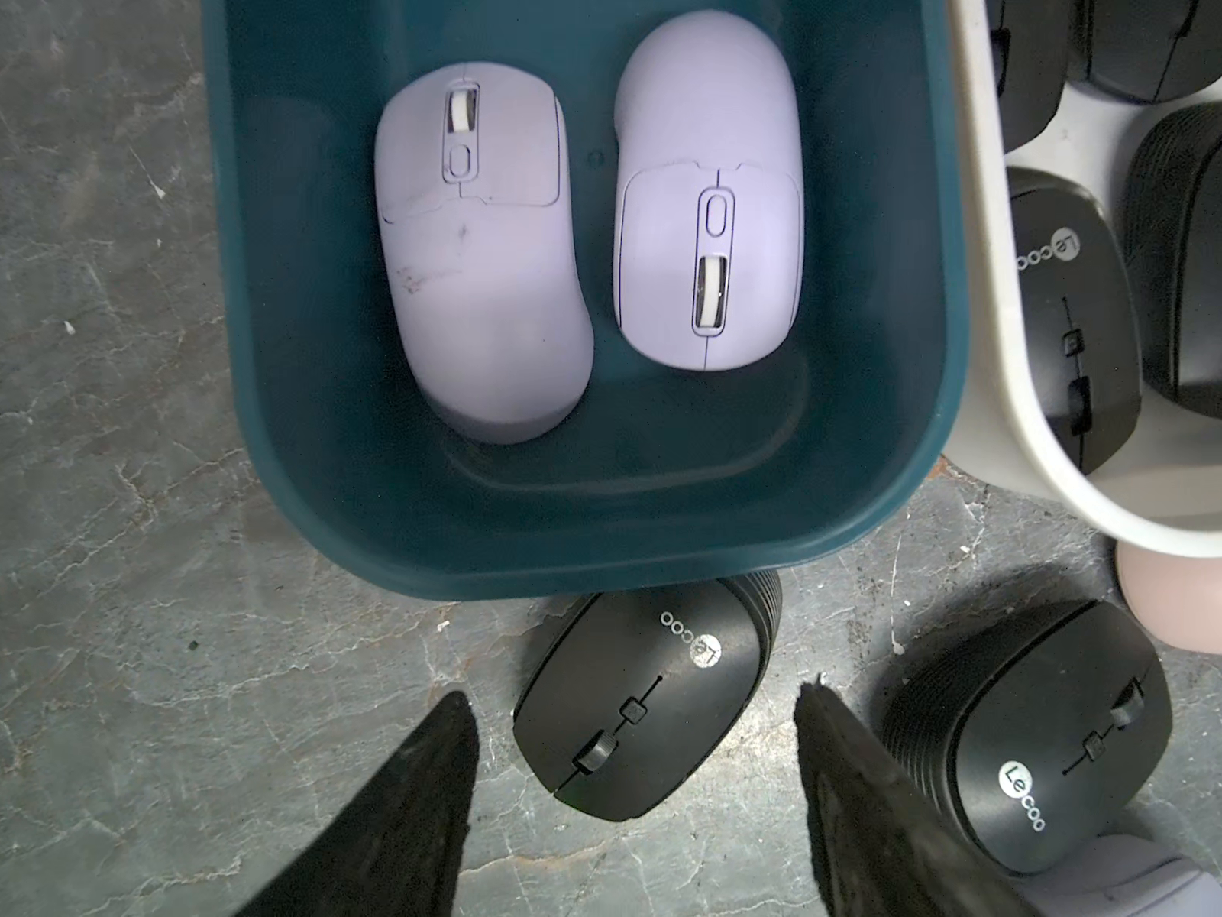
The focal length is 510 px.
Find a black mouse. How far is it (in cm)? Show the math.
Pixel: (647, 679)
Endpoints: (573, 618), (728, 730)
Apparent span = √((728 − 573)² + (730 − 618)²) = 191 px
Actual span ≈ 5.6 cm
Depth = focal length × actual span ÷ apparent span = 510 × 5.6 ÷ 191 = 15.0 cm
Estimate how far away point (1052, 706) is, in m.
0.156
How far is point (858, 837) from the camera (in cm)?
7.0
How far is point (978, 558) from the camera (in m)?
0.183
